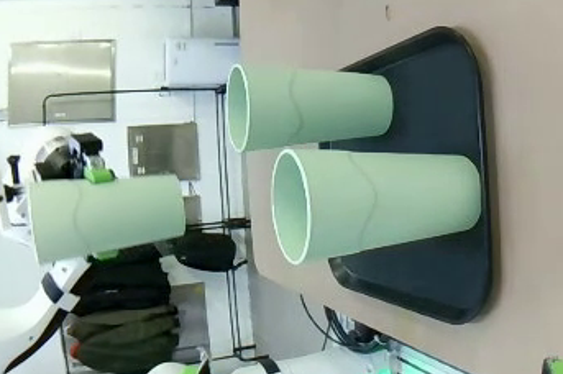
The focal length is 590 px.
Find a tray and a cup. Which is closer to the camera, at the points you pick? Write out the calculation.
Tray: at (437, 278), depth: about 55.8 cm
Cup: at (338, 200), depth: about 41.6 cm
Comparison: 41.6 < 55.8
Closer to the camera: cup
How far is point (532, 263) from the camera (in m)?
0.44
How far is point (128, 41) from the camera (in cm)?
390.0
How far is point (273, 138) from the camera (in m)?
0.55
